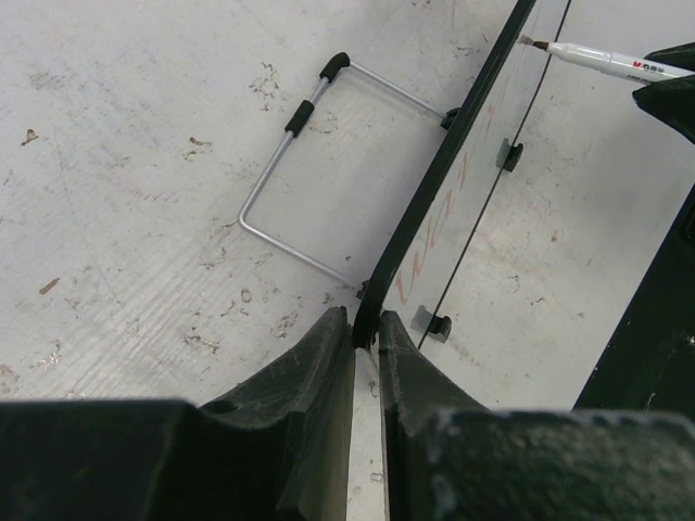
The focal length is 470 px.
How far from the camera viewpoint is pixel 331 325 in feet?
0.409

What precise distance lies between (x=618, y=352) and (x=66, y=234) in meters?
0.431

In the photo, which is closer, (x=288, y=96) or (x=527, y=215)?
(x=288, y=96)

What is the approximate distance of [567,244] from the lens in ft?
1.312

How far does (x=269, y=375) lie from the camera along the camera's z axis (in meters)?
0.093

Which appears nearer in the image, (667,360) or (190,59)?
(190,59)

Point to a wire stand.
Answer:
(268, 170)

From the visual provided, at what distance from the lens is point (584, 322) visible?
391mm

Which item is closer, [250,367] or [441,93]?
[250,367]

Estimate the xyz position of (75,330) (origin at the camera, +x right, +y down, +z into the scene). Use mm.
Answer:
(-160, 41, 286)

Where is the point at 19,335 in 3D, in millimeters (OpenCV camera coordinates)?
(-186, 43, 278)

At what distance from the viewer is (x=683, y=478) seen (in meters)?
0.030

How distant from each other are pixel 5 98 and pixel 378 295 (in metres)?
0.297

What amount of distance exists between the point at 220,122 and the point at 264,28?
0.084 m

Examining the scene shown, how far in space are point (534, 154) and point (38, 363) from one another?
15.64 inches

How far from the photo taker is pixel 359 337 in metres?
0.129

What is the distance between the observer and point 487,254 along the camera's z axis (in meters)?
0.375

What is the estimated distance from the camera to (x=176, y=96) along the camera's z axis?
328 mm
